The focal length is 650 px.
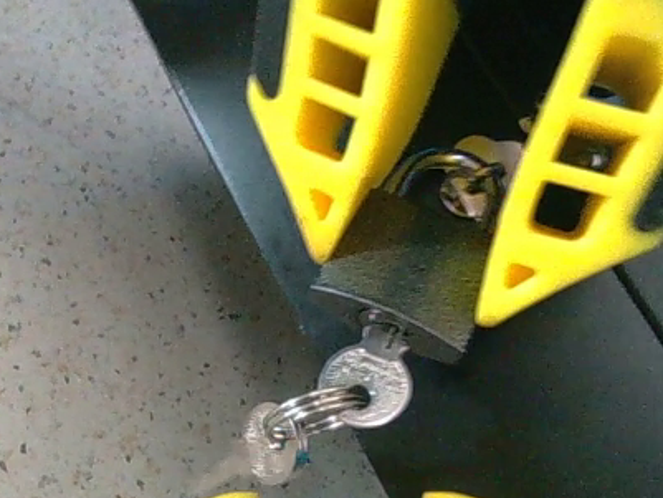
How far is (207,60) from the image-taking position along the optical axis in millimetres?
182

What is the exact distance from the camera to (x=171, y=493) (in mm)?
208

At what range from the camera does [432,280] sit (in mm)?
124

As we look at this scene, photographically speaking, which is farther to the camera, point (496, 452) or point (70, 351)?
point (70, 351)

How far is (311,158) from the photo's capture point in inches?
4.80

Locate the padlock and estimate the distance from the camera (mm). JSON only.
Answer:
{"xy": [399, 295], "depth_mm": 124}

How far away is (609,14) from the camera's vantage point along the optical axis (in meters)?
0.093

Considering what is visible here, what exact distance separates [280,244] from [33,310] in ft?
0.312

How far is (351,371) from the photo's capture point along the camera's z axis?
0.413 ft

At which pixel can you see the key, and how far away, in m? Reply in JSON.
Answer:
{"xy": [367, 378], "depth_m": 0.125}

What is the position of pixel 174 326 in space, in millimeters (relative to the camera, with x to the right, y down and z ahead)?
(-60, 30, 248)

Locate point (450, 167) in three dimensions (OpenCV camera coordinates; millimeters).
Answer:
(22, -15, 122)

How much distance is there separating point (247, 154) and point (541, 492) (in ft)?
0.376

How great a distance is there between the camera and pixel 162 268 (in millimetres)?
260

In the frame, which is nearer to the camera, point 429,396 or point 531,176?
point 531,176

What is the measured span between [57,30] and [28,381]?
0.173m

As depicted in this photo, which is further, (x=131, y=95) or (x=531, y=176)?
(x=131, y=95)

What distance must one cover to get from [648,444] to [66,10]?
0.298m

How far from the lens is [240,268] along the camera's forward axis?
29.0 cm
